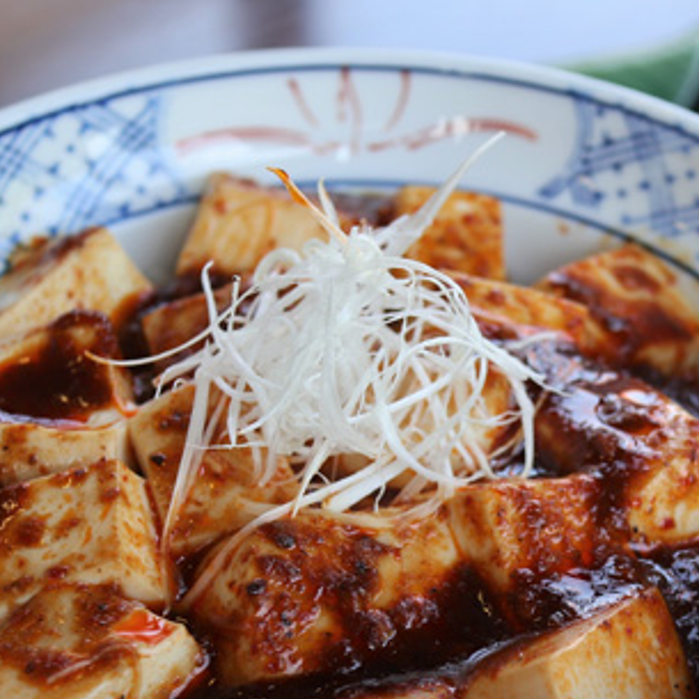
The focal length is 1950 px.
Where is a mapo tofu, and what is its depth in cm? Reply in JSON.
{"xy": [347, 514], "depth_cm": 26.5}
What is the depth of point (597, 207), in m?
0.32
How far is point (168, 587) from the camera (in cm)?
26.3
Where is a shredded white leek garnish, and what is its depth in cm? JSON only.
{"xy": [354, 372], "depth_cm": 27.5}
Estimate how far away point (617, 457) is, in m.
0.27
